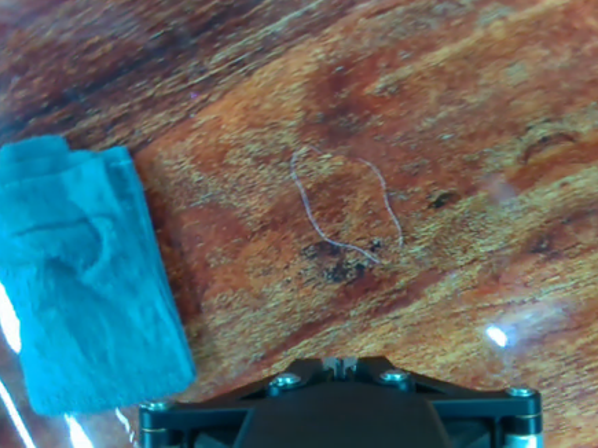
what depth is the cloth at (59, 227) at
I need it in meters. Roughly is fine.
0.43 meters
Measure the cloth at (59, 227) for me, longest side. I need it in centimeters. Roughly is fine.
20 centimeters
